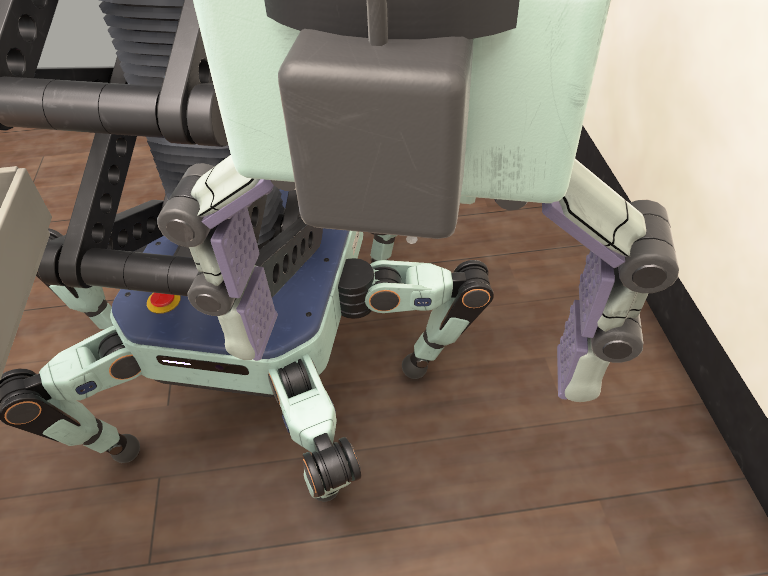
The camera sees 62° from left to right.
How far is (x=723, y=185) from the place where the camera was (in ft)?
3.201

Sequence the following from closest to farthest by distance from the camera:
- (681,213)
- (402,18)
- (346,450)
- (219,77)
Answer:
(402,18) < (219,77) < (346,450) < (681,213)

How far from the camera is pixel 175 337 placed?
0.864m

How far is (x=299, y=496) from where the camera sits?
101.2 cm

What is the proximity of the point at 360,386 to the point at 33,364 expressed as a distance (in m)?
0.629

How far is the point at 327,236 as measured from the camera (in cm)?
99.3

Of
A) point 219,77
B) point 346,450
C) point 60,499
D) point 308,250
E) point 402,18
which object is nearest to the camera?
point 402,18

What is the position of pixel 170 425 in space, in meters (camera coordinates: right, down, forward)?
(-0.373, 0.240, 1.109)

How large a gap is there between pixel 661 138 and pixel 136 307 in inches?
36.61

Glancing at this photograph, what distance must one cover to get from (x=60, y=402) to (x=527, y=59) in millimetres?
967

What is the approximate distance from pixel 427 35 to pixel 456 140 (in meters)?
0.019

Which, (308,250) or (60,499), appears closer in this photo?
(308,250)

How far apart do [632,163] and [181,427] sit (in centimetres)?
98.8

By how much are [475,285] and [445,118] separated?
868 millimetres

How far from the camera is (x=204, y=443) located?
108.2cm

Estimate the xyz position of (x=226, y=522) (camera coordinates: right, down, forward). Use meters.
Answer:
(-0.245, 0.364, 0.987)

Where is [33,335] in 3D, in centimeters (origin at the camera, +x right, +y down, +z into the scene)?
(-69.5, 9.4, 125.9)

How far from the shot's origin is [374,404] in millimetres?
1125

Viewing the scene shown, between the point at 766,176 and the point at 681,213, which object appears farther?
the point at 681,213

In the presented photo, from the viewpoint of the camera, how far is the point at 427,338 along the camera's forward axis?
3.538 feet

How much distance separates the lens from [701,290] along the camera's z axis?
42.09 inches

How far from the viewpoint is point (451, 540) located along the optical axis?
0.957m
